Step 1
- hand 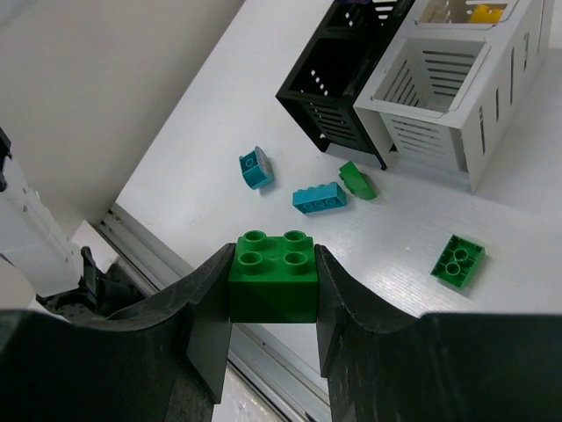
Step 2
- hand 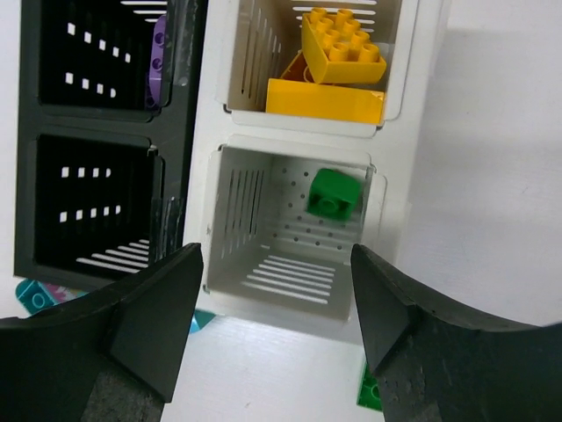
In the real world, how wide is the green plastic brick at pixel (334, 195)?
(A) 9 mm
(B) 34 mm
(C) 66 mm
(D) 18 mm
(B) 34 mm
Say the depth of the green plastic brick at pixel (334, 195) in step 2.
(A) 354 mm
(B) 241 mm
(B) 241 mm
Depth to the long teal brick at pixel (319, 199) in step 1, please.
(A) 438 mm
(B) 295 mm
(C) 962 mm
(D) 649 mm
(A) 438 mm
